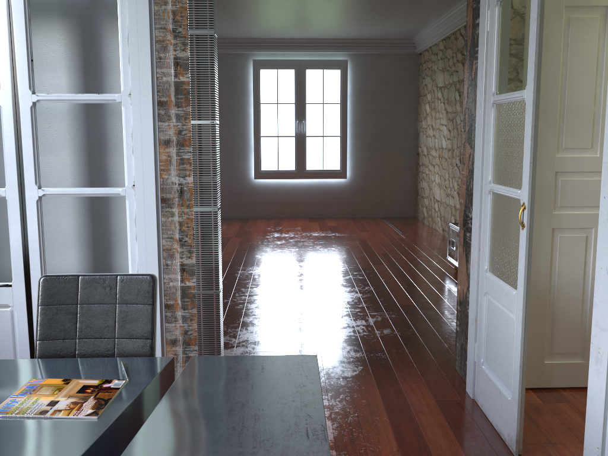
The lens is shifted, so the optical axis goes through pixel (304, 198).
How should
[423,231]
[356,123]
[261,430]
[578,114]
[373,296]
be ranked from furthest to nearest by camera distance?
[356,123] > [423,231] > [373,296] > [578,114] > [261,430]

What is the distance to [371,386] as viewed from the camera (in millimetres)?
2999

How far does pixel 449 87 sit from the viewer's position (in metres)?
7.28

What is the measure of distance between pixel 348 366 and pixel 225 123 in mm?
6301

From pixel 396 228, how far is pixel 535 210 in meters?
5.32

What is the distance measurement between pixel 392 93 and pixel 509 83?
666cm

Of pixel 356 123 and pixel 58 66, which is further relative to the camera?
pixel 356 123

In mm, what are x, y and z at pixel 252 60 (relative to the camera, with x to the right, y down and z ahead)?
(-868, -2312, 8785)

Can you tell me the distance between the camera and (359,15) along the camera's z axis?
22.9 feet

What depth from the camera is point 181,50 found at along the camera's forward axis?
237 centimetres

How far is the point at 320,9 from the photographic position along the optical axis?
6.65m

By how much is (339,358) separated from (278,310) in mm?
1032

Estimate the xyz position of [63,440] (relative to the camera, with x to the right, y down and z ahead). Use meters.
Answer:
(-0.61, 0.61, 1.33)

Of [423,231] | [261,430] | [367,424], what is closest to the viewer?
[261,430]

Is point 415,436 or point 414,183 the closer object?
point 415,436

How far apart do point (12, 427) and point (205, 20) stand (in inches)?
67.6

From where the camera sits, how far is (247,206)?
9.08 meters

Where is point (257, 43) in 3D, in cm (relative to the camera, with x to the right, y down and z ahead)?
(-77, -255, 865)

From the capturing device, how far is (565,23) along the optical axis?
107 inches

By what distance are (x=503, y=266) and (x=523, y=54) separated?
3.18ft

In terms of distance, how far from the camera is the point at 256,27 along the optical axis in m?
7.70

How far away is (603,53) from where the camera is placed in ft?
9.03
